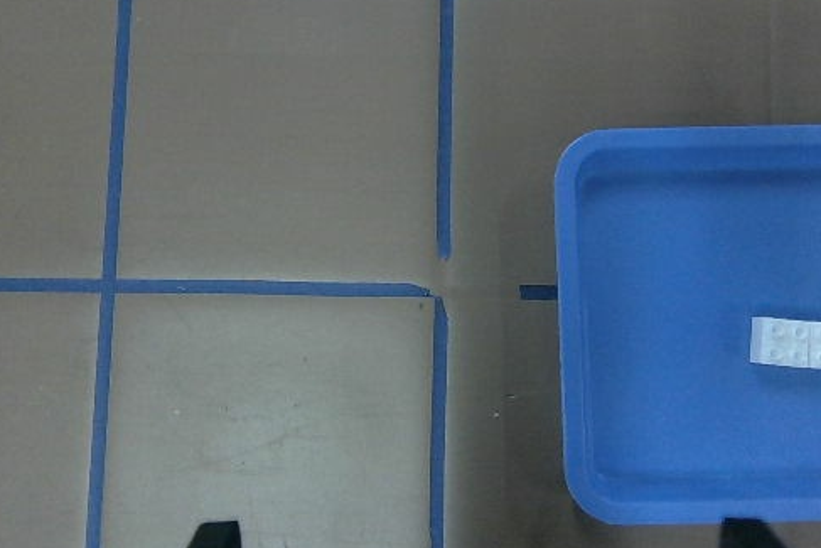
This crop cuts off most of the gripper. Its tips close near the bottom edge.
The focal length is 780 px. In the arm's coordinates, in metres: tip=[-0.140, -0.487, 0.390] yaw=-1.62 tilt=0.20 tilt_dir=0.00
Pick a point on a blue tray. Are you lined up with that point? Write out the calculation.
Blue tray: at (695, 231)
Where the gripper would land: (448, 379)
Error right in the image ≈ 0.177 m
Error up in the image ≈ 0.104 m
Image right, in the arm's axes = (cos(yaw), sin(yaw)) = (cos(-1.62), sin(-1.62)) = (-0.049, -0.999)
Image up, in the arm's axes = (-sin(yaw), cos(yaw)) = (0.999, -0.049)
Move = error right * image right + error up * image up = 0.177 * (-0.049, -0.999) + 0.104 * (0.999, -0.049) = (0.095, -0.182) m
Target = tip + move = (-0.140, -0.487) + (0.095, -0.182) = (-0.045, -0.669) m
Length of the move = sqrt(0.095^2 + (-0.182)^2) = 0.205 m
Lined up (within 0.02 m)? 0.205 >= 0.02, so no
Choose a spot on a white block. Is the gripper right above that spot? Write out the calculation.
White block: at (781, 341)
Where the gripper would land: (448, 379)
Error right in the image ≈ 0.228 m
Error up in the image ≈ 0.026 m
Image right, in the arm's axes = (cos(yaw), sin(yaw)) = (cos(-1.62), sin(-1.62)) = (-0.049, -0.999)
Image up, in the arm's axes = (-sin(yaw), cos(yaw)) = (0.999, -0.049)
Move = error right * image right + error up * image up = 0.228 * (-0.049, -0.999) + 0.026 * (0.999, -0.049) = (0.015, -0.229) m
Target = tip + move = (-0.140, -0.487) + (0.015, -0.229) = (-0.125, -0.716) m
Length of the move = sqrt(0.015^2 + (-0.229)^2) = 0.229 m
Lined up (within 0.02 m)? 0.229 >= 0.02, so no
